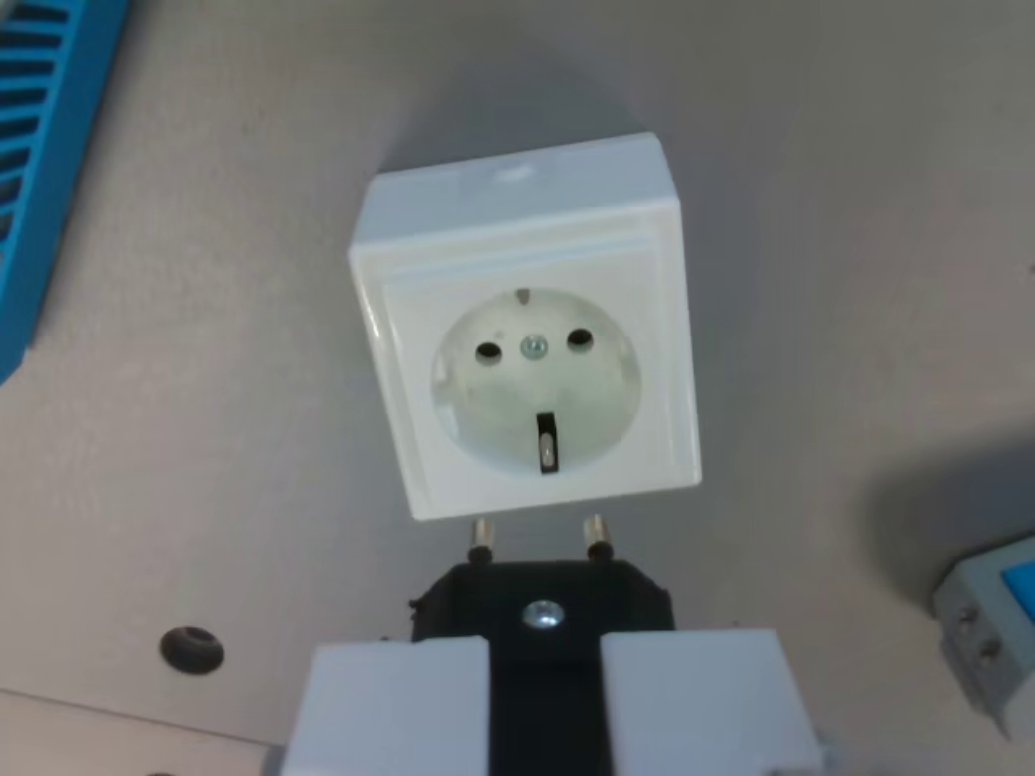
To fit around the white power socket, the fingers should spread 5.9 centimetres.
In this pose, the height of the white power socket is 5.3 centimetres.
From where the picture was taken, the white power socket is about 19.6 centimetres away.
